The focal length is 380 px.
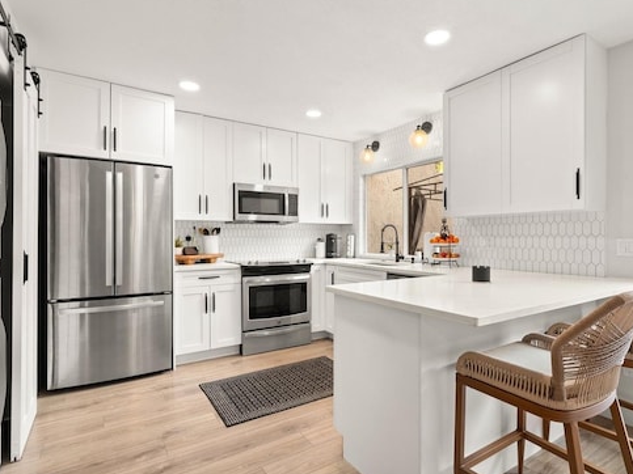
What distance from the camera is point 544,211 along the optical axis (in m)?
2.42

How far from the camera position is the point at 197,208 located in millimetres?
3944

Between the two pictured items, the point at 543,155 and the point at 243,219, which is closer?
the point at 543,155

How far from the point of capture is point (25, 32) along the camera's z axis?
7.91ft

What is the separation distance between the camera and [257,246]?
464 centimetres

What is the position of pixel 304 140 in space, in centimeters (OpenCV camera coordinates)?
(-13, -117, 458)

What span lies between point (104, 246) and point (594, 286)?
3.38 metres

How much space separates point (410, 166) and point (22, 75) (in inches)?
135

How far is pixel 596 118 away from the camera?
7.50 feet

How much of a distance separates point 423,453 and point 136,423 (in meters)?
1.88

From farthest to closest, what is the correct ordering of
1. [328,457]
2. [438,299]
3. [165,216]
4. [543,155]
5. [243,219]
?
[243,219]
[165,216]
[543,155]
[328,457]
[438,299]

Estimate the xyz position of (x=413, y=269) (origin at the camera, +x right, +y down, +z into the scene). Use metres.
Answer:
(0.85, 0.28, 3.19)

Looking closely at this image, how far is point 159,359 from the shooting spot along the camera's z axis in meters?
3.33

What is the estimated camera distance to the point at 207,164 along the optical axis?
3.99 m

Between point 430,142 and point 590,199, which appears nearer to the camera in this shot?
point 590,199

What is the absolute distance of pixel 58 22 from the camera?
231 centimetres

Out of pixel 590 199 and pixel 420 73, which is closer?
pixel 590 199

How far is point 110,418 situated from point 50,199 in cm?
164

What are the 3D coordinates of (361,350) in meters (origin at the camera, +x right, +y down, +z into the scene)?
(0.22, 0.56, 1.84)

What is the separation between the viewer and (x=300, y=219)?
4.58 m

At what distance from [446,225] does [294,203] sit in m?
1.75

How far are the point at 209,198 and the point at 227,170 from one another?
0.36 meters

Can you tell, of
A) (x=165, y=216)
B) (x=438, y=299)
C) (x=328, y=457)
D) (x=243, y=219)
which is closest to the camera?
(x=438, y=299)
